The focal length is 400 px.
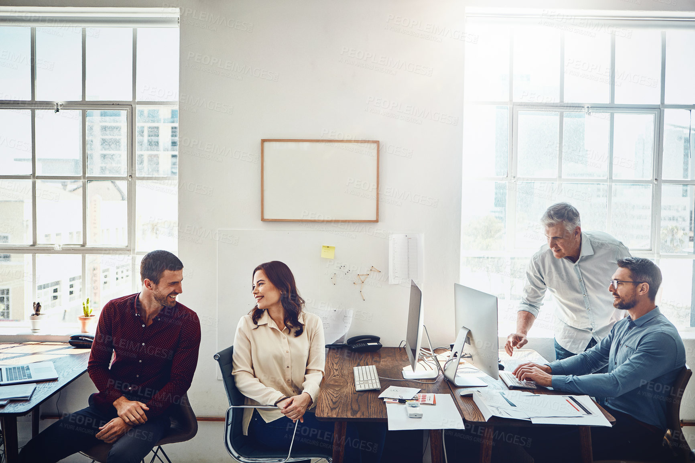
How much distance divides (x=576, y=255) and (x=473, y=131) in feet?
3.80

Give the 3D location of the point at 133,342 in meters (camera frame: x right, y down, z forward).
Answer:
(-1.16, 0.60, 2.18)

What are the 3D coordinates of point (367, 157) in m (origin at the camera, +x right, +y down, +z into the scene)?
(0.14, -0.52, 2.83)

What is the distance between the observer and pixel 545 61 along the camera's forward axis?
308 cm

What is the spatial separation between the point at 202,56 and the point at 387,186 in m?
1.58

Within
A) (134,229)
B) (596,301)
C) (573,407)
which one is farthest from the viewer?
(134,229)

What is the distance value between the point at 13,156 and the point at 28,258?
789 mm

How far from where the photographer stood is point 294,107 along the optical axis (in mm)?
2844

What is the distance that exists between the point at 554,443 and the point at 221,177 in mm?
2581

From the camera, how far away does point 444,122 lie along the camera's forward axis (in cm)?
284

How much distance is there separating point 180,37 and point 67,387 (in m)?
2.62

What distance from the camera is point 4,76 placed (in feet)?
10.1

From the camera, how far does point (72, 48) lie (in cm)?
307

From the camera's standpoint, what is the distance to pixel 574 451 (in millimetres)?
2098

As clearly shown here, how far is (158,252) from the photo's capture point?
2219 millimetres

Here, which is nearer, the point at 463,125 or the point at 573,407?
the point at 573,407

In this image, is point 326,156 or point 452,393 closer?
point 452,393

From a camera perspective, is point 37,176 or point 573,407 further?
point 37,176

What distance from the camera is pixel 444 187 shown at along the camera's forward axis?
285cm

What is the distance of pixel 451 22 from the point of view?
2842 mm

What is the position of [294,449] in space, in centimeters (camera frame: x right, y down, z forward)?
(-27, 109, 201)

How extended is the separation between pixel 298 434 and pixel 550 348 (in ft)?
6.46

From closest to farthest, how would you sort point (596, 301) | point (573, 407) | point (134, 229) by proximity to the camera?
point (573, 407), point (596, 301), point (134, 229)
